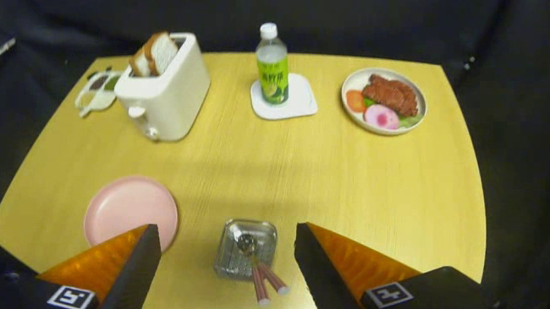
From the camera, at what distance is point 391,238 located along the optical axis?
429 millimetres

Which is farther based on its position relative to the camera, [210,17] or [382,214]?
[210,17]

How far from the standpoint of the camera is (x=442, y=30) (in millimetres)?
622

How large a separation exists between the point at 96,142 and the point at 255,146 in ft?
1.322

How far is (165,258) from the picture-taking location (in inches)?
16.84

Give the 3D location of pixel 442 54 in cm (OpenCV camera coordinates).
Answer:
(54.5, -33.1, 70.1)

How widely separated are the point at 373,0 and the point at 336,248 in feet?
2.287

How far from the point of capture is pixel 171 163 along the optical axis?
54.5cm

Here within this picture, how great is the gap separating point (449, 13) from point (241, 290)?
0.891 m

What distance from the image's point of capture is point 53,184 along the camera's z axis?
0.513m

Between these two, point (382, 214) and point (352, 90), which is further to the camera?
point (352, 90)

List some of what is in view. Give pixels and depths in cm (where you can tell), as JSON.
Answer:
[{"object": "holder", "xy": [245, 247]}, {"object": "bare plate", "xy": [127, 207], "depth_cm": 48.1}, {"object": "table", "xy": [359, 192], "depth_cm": 48.4}]

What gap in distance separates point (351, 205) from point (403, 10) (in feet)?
1.891

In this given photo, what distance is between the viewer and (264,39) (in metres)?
0.466

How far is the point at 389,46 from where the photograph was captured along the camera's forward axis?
0.699 m

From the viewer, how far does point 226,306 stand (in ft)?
1.241

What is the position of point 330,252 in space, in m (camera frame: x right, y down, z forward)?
(0.028, 0.054, 0.125)
